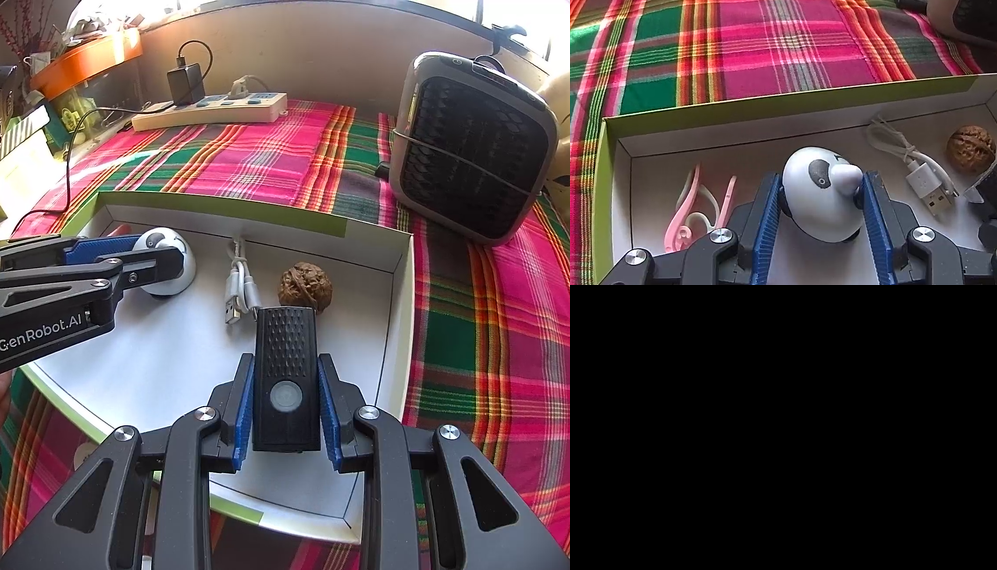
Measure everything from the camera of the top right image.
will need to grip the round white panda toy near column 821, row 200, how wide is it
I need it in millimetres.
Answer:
About 29 mm
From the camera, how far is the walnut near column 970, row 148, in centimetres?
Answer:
About 14.2 cm
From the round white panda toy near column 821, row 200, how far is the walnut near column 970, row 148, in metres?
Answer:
About 0.089 m
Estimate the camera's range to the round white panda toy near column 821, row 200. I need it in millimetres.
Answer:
About 109 mm
